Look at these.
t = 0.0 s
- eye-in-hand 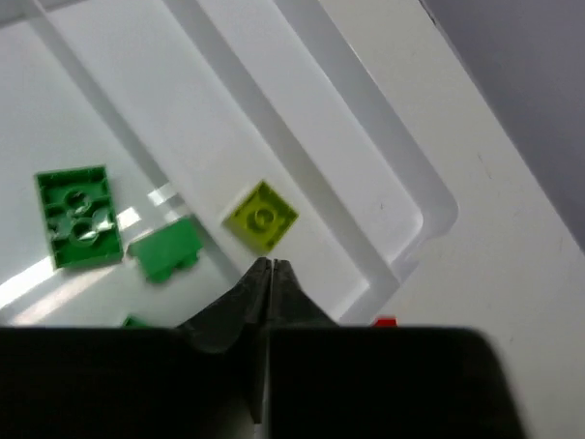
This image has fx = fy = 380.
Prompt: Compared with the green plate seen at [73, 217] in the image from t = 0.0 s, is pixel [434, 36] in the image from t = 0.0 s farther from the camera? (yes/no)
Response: Yes.

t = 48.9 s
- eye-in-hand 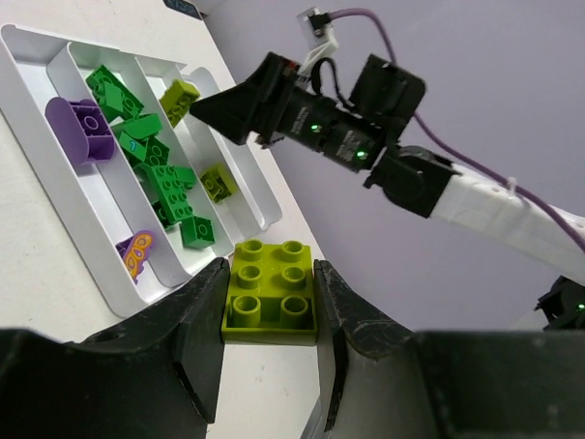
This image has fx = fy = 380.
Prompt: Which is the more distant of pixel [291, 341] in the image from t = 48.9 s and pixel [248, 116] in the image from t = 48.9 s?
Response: Pixel [248, 116] in the image from t = 48.9 s.

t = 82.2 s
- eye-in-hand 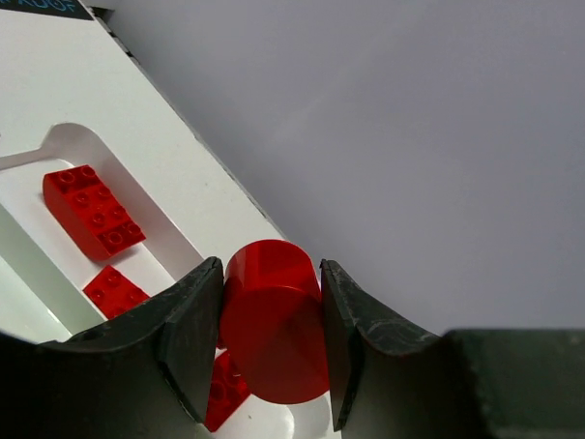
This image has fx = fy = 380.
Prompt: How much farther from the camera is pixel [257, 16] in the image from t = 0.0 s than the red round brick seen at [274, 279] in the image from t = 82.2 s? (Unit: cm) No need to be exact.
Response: 15 centimetres.

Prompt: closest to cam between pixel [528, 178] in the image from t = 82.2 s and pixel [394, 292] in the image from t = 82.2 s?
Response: Pixel [528, 178] in the image from t = 82.2 s.

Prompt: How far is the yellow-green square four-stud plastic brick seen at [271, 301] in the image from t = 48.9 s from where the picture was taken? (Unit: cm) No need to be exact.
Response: 13 centimetres.

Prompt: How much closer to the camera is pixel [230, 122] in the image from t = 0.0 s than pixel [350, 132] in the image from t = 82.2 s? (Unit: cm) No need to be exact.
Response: 16 centimetres.

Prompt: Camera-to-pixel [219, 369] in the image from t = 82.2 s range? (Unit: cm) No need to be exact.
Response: 23 centimetres.

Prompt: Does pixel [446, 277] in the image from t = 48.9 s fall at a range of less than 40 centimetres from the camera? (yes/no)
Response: No.

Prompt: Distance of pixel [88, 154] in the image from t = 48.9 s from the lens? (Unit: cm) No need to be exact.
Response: 34 centimetres.

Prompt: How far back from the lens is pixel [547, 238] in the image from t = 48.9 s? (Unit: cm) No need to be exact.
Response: 39 centimetres.

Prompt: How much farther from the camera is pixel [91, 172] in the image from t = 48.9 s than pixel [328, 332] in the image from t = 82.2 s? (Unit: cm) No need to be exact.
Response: 26 centimetres.

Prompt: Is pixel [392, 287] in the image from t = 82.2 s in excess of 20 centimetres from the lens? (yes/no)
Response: Yes.

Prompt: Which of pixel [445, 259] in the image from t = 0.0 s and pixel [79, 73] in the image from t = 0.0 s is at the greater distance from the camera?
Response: Pixel [445, 259] in the image from t = 0.0 s.

